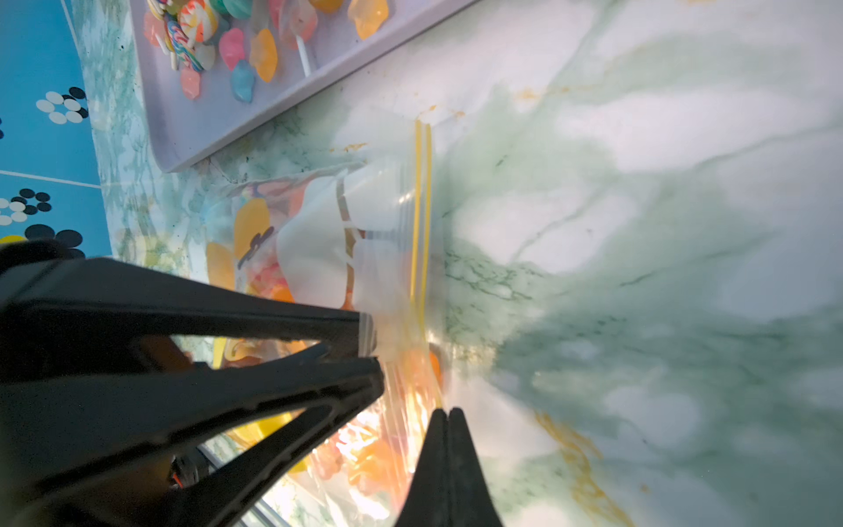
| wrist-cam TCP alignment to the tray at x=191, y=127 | left 0.196 metres; up 0.071 metres |
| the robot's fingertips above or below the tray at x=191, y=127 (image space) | below |
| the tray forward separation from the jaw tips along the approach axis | 0.184 metres |
